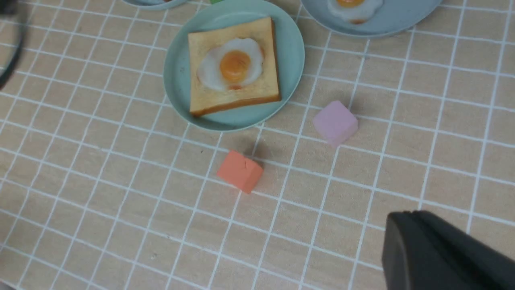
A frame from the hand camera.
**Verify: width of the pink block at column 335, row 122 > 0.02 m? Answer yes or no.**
Yes.

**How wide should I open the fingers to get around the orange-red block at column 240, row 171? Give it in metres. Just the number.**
0.045

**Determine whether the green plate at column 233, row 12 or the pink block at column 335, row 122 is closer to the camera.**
pink block

